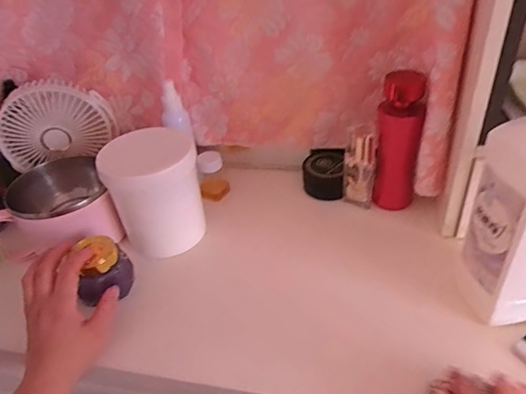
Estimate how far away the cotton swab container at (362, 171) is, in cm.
59.0
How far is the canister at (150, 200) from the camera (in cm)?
56.1
